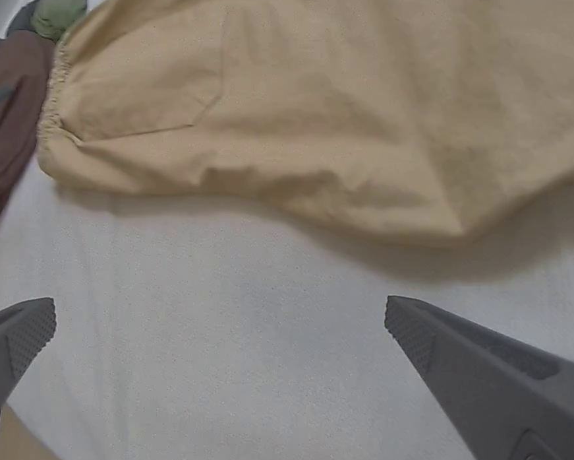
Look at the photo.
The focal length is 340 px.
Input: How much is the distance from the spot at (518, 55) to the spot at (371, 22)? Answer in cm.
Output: Roughly 9.3 centimeters.
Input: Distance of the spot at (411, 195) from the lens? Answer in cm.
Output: About 17.3 centimeters.
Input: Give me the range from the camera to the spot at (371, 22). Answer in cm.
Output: That's 19.5 centimeters.
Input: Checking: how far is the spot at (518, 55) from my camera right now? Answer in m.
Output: Around 0.154 meters.
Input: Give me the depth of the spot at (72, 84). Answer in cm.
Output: 26.7 centimeters, roughly.
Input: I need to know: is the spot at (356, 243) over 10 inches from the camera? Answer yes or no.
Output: No
